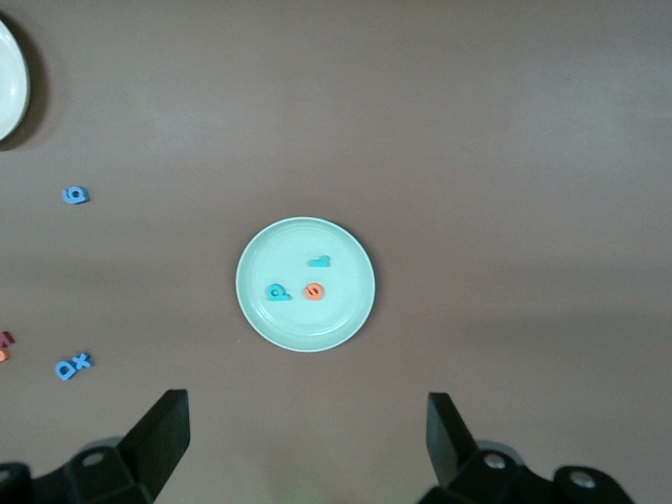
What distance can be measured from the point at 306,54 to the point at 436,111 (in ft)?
0.625

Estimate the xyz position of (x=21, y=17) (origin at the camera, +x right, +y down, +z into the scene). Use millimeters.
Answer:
(-442, -330, 564)

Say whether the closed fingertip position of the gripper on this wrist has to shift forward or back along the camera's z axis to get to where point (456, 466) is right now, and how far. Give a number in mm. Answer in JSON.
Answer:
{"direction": "back", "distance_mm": 50}

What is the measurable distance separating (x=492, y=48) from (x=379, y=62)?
146mm

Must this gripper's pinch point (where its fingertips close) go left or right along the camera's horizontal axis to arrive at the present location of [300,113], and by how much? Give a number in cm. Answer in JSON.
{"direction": "left", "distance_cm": 4.1}

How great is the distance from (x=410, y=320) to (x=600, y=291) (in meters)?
0.269

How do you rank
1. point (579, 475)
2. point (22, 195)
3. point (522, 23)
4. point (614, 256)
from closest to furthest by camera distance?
1. point (579, 475)
2. point (522, 23)
3. point (614, 256)
4. point (22, 195)

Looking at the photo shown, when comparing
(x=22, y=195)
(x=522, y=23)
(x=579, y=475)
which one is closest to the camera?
(x=579, y=475)

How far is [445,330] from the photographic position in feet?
1.961

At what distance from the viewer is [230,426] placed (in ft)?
2.171

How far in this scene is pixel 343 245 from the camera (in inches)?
22.69

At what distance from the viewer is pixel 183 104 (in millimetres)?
568

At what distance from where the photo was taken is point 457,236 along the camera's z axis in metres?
0.571

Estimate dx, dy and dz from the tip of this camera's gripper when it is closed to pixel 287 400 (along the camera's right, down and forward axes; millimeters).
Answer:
(-71, 173, 480)

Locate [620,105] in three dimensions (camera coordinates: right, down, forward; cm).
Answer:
(36.4, -19.2, 52.0)

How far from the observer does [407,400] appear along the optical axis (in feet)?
2.049

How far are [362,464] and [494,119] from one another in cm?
55.9

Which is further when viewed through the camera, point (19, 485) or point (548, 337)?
point (548, 337)

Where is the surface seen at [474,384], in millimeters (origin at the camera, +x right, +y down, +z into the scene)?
(204, 198, 610)

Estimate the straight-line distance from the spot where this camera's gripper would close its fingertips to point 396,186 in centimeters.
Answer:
43.8

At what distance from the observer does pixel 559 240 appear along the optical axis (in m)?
0.559

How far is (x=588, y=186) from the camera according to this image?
0.542 m

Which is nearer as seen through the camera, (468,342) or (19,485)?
(19,485)

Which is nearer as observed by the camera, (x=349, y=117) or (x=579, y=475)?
(x=579, y=475)

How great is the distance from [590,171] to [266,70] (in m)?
0.457

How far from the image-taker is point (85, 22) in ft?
1.830

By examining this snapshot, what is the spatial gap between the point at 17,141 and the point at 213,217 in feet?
1.040
